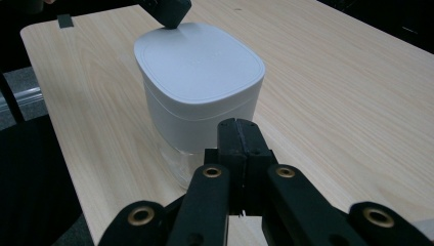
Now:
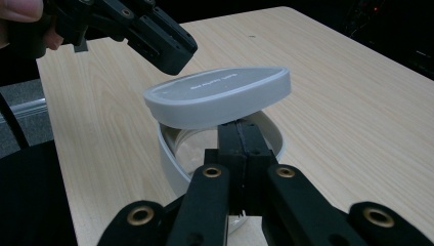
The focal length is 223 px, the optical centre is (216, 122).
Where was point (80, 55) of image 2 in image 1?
[66, 31]
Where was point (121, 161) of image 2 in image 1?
[113, 123]
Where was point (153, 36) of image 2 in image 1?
out of view
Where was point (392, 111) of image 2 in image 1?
[372, 73]
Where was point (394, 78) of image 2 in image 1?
[376, 44]
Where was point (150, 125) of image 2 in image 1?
[140, 91]
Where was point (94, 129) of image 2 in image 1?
[85, 97]
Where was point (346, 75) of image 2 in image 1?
[329, 42]
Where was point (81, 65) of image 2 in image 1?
[68, 39]
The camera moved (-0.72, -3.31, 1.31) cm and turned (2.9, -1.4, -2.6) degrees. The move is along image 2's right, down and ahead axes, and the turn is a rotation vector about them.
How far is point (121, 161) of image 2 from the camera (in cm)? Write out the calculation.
Same point in image 1: (113, 123)
Lens distortion: small
Corrected for the turn = (113, 123) rotated by (-2.9, 1.4, 2.6) degrees = (119, 130)
Parallax in y = 130 - 161 = -31 px
Pixels from centre = 130 - 122 = 8 px
Depth = (focal length * move down - pixels from centre * move ahead) / parallax = (223 * (-3.31) - 8 * 1.31) / (-31) = (-738.13 - 10.48) / (-31) = -748.61 / (-31) = 24.1 cm
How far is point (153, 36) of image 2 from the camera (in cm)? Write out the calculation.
Same point in image 1: out of view, so can't triangulate
Depth ~ 13.7 cm
